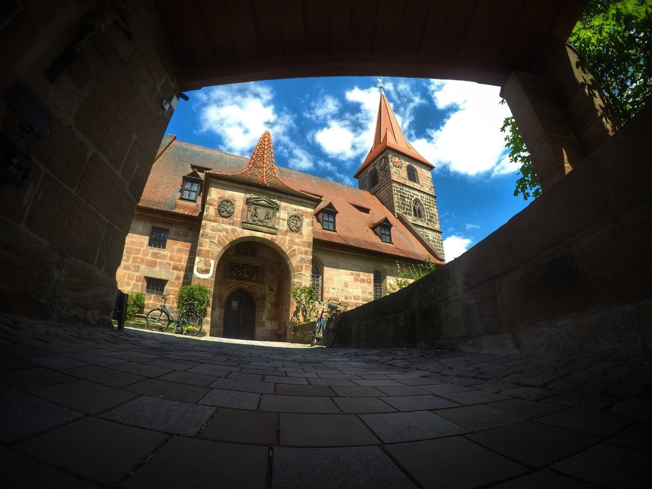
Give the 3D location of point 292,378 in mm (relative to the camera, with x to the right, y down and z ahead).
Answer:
(-261, 1031, 2387)

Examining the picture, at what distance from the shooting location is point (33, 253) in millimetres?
2494

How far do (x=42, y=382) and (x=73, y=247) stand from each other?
2.00m

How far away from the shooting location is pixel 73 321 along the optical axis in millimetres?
2967

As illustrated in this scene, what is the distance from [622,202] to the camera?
2.04 m

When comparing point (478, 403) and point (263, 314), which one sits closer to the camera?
point (478, 403)

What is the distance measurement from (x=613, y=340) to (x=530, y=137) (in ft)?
7.55

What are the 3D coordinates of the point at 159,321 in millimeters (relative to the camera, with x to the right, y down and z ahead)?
(-5478, 2542, 10195)

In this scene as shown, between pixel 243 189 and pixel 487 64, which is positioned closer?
pixel 487 64

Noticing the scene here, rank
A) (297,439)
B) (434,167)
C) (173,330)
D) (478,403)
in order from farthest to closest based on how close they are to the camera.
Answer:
(434,167) → (173,330) → (478,403) → (297,439)

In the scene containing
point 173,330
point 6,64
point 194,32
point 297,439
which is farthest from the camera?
point 173,330

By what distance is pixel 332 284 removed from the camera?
15758mm

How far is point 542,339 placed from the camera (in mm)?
2584

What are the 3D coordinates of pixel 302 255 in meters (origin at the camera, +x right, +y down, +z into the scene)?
(-1.04, 0.48, 13.62)

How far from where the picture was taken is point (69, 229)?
9.24ft

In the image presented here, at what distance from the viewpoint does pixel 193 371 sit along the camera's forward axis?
2162 mm

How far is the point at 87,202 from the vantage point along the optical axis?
301 cm

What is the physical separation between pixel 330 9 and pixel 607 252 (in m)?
3.44

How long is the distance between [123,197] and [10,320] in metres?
1.66

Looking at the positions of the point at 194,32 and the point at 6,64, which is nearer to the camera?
the point at 6,64

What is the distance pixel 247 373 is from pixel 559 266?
2610 mm

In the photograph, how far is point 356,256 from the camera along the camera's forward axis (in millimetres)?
16766

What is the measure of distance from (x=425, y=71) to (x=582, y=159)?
2046 millimetres
